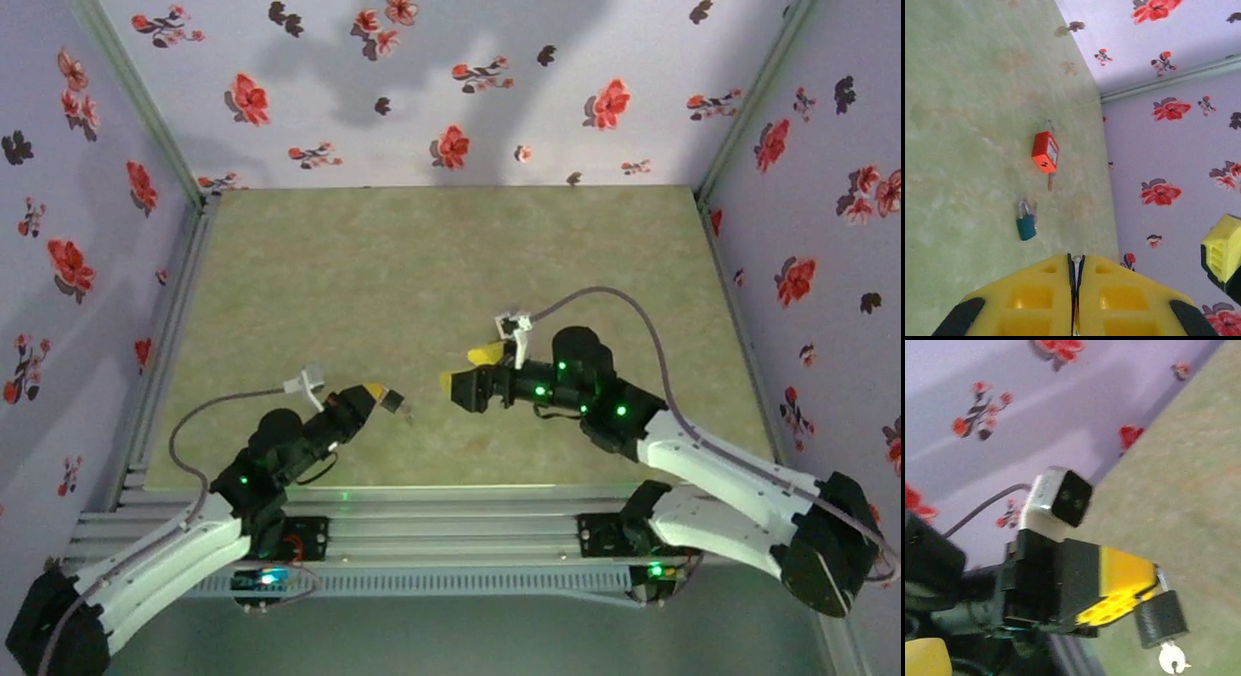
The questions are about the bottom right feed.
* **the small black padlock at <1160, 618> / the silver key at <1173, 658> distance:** 25 millimetres
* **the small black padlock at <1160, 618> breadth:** 31 millimetres
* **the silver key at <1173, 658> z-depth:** 220 millimetres
